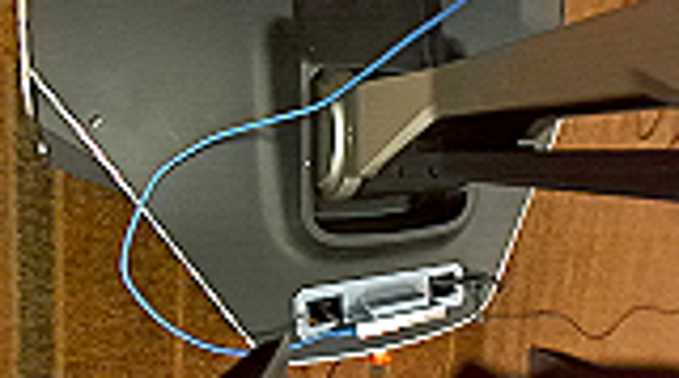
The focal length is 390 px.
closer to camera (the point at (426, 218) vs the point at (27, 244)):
The point at (426, 218)
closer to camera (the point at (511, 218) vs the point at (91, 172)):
The point at (91, 172)
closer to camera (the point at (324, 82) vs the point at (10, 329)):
The point at (324, 82)
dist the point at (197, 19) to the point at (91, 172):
184 mm
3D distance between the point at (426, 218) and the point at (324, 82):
206 mm
